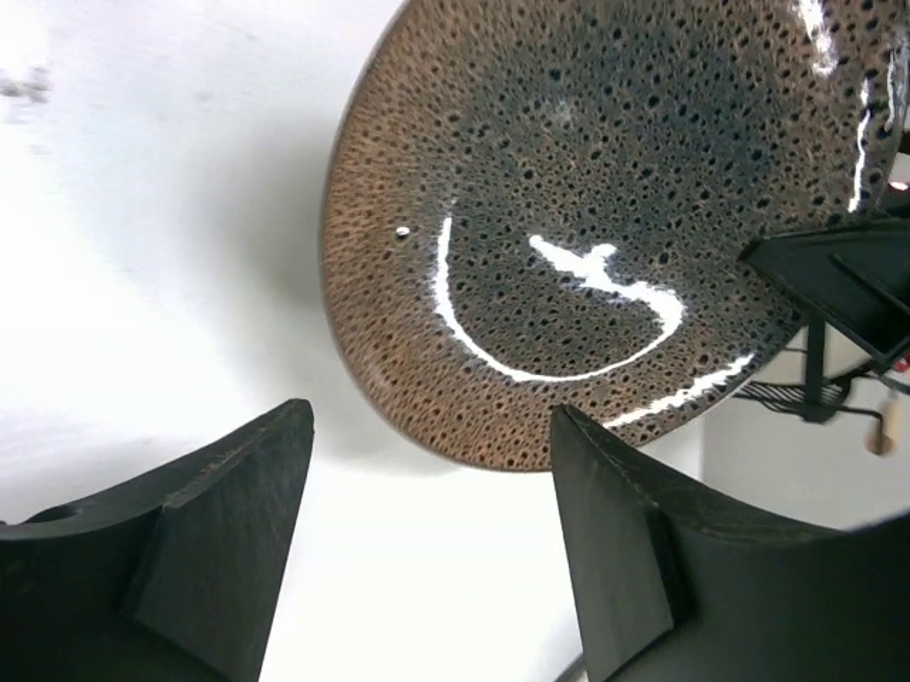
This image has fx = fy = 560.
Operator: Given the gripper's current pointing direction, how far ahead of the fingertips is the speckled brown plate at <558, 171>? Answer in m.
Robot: 0.108 metres
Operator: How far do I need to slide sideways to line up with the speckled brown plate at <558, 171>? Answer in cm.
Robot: 4.7 centimetres to the right
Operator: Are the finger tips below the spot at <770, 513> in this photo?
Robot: no
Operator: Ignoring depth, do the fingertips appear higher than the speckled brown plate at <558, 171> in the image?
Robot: no
